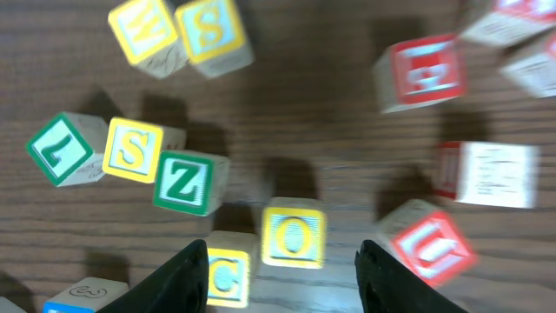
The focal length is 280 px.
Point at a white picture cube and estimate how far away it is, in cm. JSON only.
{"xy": [485, 169], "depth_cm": 13.3}
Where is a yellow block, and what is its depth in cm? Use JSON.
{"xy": [294, 225], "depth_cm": 14.1}
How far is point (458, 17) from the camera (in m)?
0.163
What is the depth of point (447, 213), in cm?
16.5
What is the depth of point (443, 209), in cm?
16.5
